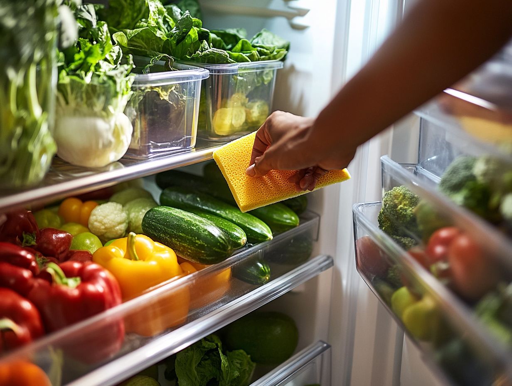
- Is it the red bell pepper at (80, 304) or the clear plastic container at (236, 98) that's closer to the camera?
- the red bell pepper
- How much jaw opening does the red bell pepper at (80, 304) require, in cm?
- 9.3 centimetres
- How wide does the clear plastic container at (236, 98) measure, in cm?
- 14.2 centimetres
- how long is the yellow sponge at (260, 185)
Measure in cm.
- 16.6 centimetres
